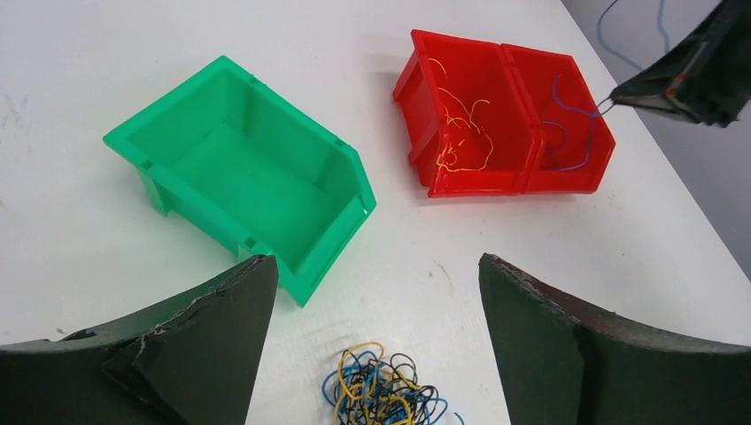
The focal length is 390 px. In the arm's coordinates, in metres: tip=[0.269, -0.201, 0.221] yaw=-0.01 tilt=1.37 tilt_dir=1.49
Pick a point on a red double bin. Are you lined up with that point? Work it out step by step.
Red double bin: at (504, 143)
Where the gripper would land if lowered vertically: (298, 345)
Offset right in the picture ~ 0.204 m
Offset up in the picture ~ 0.227 m
Picture right, in the arm's axes = (cos(yaw), sin(yaw)) = (cos(-0.01), sin(-0.01)) = (1.000, -0.010)
Picture up, in the arm's axes = (-sin(yaw), cos(yaw)) = (0.010, 1.000)
Move = offset right * picture right + offset up * picture up = 0.204 * (1.000, -0.010) + 0.227 * (0.010, 1.000) = (0.206, 0.225) m
Goal = tip + move = (0.269, -0.201) + (0.206, 0.225) = (0.475, 0.024) m
Distance to move = sqrt(0.206**2 + 0.225**2) = 0.305 m
Lined up (within 0.02 m)? 0.305 >= 0.02, so no
